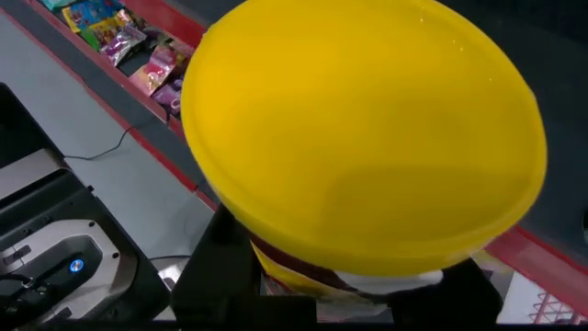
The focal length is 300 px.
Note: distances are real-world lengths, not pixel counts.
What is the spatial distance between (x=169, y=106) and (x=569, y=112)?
32.41 inches

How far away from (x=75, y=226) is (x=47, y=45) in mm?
1649

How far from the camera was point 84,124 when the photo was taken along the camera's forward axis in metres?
1.391

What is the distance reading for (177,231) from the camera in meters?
1.170

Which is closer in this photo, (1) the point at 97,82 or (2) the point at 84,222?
(2) the point at 84,222

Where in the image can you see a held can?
(367, 138)

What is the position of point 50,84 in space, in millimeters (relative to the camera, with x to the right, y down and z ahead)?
(-1210, -404, 1500)

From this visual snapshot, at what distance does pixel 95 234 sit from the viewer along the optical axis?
1.253 feet

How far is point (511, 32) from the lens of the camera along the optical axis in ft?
1.218

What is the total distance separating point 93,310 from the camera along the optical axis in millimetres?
344

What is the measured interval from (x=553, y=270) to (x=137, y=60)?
1.072 metres

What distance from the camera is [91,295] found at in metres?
0.349

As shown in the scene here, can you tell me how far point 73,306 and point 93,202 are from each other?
131 mm

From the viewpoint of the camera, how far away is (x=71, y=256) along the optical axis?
0.374m

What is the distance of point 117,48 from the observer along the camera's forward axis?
36.84 inches

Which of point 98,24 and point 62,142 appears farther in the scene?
point 62,142

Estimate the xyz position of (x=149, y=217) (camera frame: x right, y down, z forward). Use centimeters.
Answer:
(-57.1, 21.1, 120.2)

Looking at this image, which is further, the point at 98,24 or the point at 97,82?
the point at 97,82
